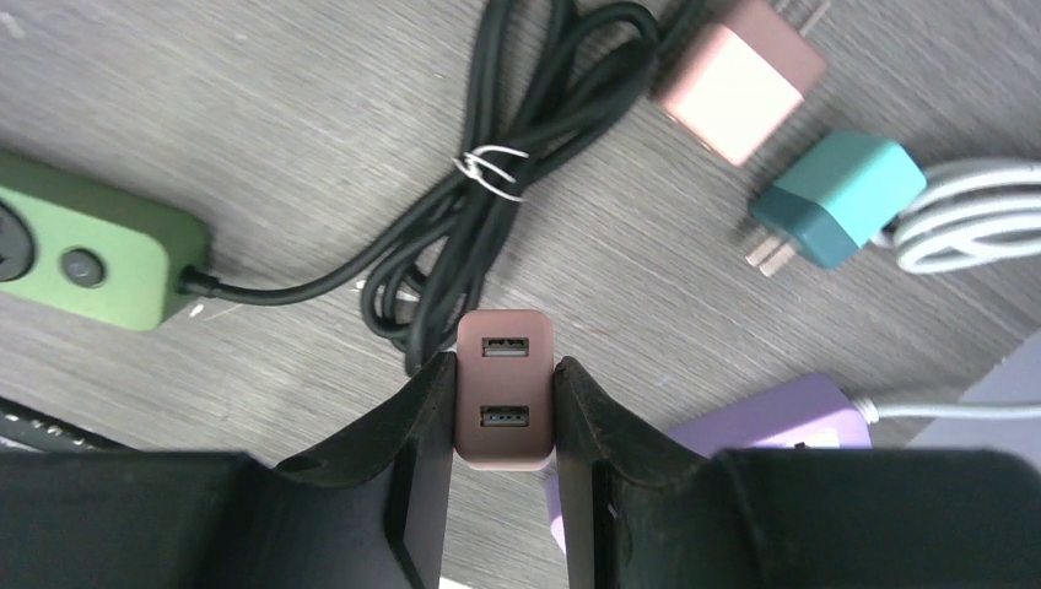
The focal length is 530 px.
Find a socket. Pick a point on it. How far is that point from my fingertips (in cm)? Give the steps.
Where the fingertips would meet: pixel (503, 365), depth ~ 14.9 cm
Socket: pixel (98, 246), depth ~ 20.0 cm
Ahead = object depth - fingertip depth = 20.0 - 14.9 = 5.1 cm
Right of the fingertips ~ -15.5 cm
Down from the fingertips ~ -3.9 cm
Straight-line distance = sqrt(ahead**2 + right**2 + down**2) = sqrt(5.1**2 + (-15.5)**2 + (-3.9)**2) = 16.8 cm
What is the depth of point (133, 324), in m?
0.213
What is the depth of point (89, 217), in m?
0.196
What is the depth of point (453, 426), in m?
0.134
